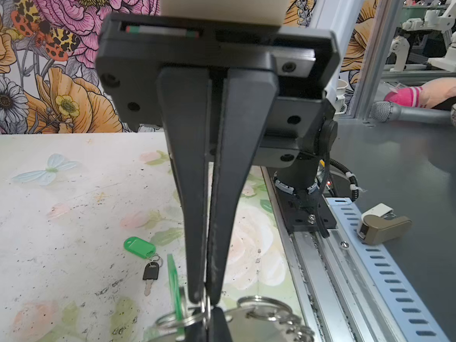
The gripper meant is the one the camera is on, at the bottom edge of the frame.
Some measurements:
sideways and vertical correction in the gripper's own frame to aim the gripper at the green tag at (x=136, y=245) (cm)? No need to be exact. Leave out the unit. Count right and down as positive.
(-10, 15)
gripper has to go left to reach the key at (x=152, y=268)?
yes
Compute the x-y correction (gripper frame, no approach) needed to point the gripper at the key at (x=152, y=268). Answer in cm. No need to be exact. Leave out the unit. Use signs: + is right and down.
(-7, 15)
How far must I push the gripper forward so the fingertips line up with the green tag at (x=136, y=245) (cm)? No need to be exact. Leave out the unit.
21
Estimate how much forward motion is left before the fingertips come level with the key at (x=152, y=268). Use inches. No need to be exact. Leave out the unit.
7
